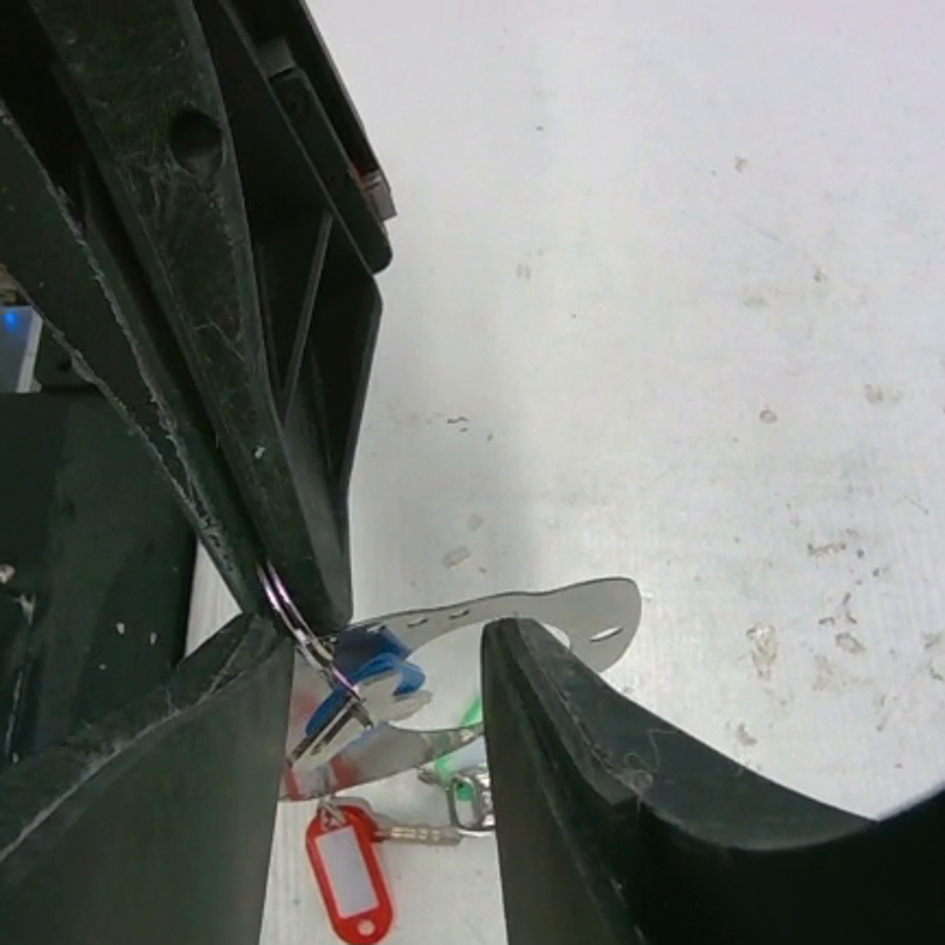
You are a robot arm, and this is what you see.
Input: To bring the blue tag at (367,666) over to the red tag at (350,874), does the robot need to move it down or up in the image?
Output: Down
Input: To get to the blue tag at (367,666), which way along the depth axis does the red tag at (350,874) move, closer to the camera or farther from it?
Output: Closer
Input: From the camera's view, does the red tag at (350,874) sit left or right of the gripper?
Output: Left
